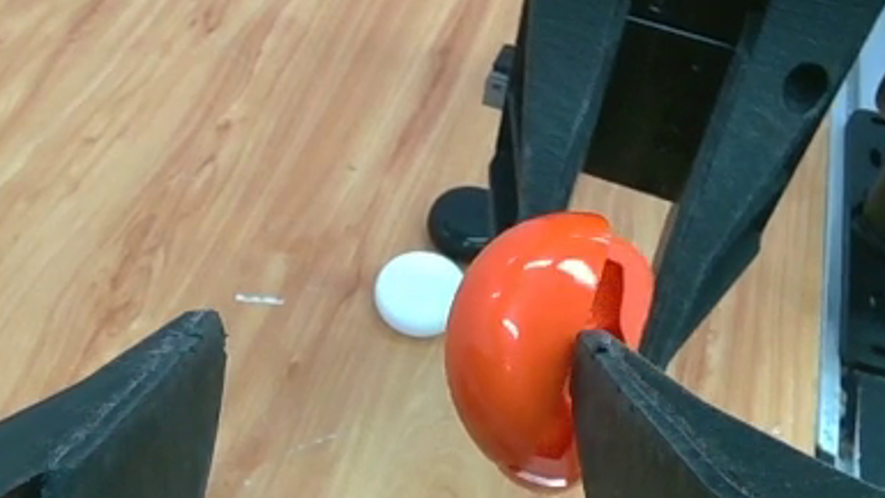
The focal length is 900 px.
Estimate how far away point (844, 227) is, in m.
0.530
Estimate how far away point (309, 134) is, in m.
0.569
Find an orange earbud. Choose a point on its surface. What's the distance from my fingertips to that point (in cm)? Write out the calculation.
Where the fingertips would meet: pixel (390, 339), depth ≈ 14.9 cm
Orange earbud: pixel (556, 277), depth ≈ 15.2 cm
Ahead = object depth − fingertip depth = 15.2 − 14.9 = 0.3 cm
Right of the fingertips ≈ 2.8 cm
Down from the fingertips ≈ -1.0 cm
Total distance = √(ahead² + right² + down²) = √(0.3² + 2.8² + (-1.0)²) = 3.0 cm
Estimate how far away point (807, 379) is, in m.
0.468
